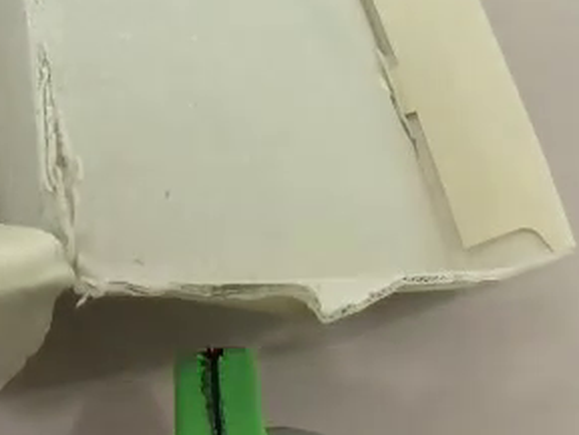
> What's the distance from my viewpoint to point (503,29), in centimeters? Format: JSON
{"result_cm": 35}
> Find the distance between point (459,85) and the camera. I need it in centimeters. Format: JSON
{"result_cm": 28}
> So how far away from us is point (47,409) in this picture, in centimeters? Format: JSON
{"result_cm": 19}
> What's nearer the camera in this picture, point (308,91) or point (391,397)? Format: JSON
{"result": "point (308,91)"}
